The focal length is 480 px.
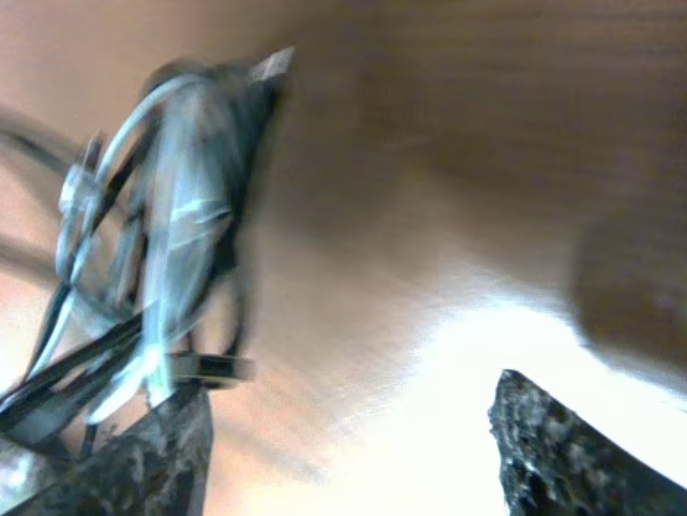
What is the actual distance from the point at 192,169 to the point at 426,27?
0.07 metres

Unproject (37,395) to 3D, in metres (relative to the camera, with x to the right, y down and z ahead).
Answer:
(-0.078, 0.035, 0.120)

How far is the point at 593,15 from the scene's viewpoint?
0.302 feet

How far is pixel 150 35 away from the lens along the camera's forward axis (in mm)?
199

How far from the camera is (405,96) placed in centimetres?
12.3

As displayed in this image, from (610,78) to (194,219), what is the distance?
101 millimetres

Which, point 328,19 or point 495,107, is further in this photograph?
point 328,19

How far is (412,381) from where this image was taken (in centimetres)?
13.6

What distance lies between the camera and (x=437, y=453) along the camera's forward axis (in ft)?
0.44

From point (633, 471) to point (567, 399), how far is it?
0.05 meters

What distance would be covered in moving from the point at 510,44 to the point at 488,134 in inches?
0.76

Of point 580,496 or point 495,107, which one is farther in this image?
point 495,107

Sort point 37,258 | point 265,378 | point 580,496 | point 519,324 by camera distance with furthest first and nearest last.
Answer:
point 37,258 > point 265,378 > point 519,324 > point 580,496

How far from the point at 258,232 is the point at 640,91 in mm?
122

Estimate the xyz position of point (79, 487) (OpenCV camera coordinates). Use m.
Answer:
(-0.035, 0.030, 0.062)

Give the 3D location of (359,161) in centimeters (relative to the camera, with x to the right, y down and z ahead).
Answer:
(0.5, -2.7, 13.6)

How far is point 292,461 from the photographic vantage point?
0.18 meters

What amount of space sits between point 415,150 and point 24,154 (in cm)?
33.3

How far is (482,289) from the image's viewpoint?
11.7 cm

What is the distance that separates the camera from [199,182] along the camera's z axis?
0.13m

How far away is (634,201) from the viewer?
9.3cm

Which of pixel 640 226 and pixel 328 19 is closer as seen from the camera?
pixel 640 226

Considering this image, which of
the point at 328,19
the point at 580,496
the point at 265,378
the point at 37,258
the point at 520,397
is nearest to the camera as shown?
the point at 580,496
